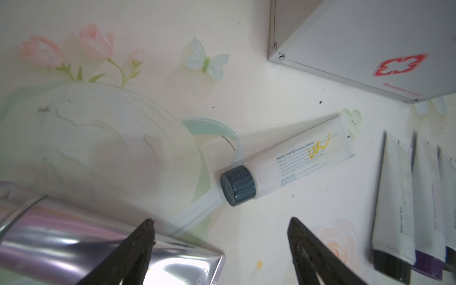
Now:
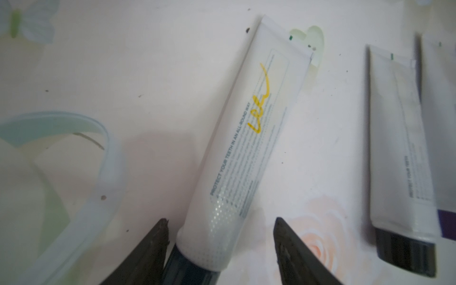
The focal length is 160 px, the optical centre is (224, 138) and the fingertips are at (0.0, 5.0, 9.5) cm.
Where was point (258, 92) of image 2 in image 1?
[320, 142]
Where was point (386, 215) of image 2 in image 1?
[384, 241]
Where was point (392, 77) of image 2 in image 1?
[398, 156]
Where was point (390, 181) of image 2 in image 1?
[389, 220]
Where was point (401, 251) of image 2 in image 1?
[392, 265]
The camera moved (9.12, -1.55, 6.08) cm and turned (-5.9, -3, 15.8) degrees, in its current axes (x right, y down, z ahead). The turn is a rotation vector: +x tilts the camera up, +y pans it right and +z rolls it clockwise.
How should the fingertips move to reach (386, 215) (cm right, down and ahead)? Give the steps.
In image 1: (384, 241)
Lens distortion: small, but non-square pixels can throw off triangulation
Depth ≈ 11.1 cm
Right of the camera ≈ 11.3 cm
Down from the camera ≈ 5.0 cm
From the fingertips = (right, down, depth) - fingertips = (11.3, 5.0, 11.1) - (0.0, 5.0, 9.5) = (11.3, 0.0, 1.6) cm
Between the fingers? no
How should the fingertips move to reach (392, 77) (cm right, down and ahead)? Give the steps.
In image 1: (398, 156)
Lens distortion: small
Corrected for the turn = (398, 156) rotated by (5.9, 3, -15.8) degrees = (415, 88)
Disparity in x = 415 - 392 = 23 px
Pixels from centre = 415 - 224 = 191 px
Depth = (focal length × move right - pixels from centre × move ahead) / disparity = (160 × 9.12 - 191 × 6.08) / 23 = (1459.2 - 1161.28) / 23 = 297.92 / 23 = 13.0 cm
Right of the camera ≈ 13.8 cm
Down from the camera ≈ -4.7 cm
From the fingertips = (right, down, depth) - fingertips = (13.8, -4.7, 13.0) - (0.0, 5.0, 9.5) = (13.8, -9.7, 3.5) cm
Between the fingers? no
